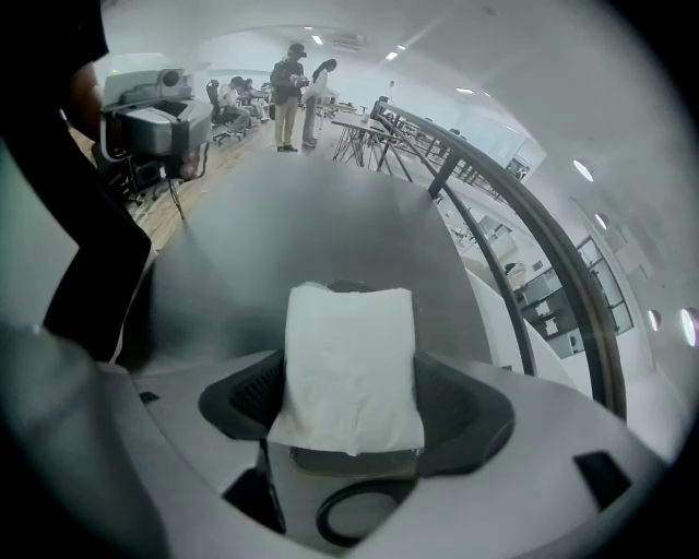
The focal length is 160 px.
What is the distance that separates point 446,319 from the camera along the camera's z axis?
346 millimetres

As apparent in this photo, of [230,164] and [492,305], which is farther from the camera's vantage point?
[230,164]

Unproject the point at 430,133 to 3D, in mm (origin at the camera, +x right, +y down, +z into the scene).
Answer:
(529, -933, 823)

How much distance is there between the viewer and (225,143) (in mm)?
2386

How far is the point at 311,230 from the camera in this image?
1.279 feet

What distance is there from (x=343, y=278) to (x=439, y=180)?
84.2 centimetres

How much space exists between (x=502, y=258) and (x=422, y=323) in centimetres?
789.0

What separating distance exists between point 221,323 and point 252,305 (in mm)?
64

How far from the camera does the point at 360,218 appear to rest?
17.98 inches

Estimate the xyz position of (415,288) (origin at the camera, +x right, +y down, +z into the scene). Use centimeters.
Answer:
(15.3, 3.0, 37.1)

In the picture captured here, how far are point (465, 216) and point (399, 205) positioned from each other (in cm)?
33.2

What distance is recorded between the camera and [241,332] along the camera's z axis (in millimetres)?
237

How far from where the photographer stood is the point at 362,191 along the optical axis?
0.54m

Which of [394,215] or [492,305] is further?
[492,305]

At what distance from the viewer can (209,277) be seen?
0.27 meters

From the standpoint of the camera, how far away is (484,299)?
5.349ft

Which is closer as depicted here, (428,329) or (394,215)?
(428,329)
